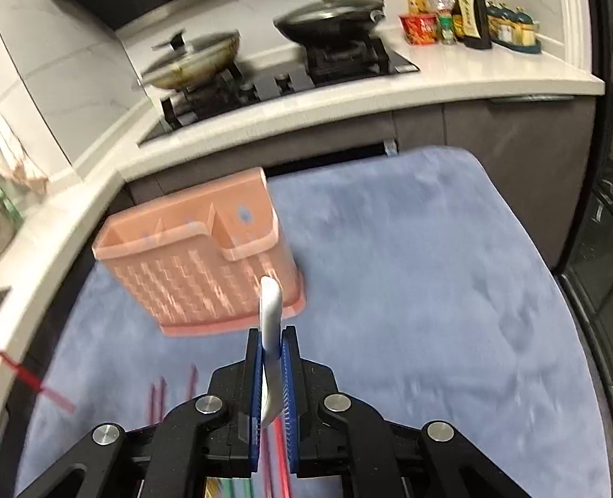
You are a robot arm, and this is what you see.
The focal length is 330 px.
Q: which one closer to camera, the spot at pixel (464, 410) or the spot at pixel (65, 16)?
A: the spot at pixel (464, 410)
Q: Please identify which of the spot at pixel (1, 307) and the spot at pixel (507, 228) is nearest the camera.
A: the spot at pixel (507, 228)
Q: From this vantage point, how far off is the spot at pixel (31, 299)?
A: 420 mm
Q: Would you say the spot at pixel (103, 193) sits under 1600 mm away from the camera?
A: yes
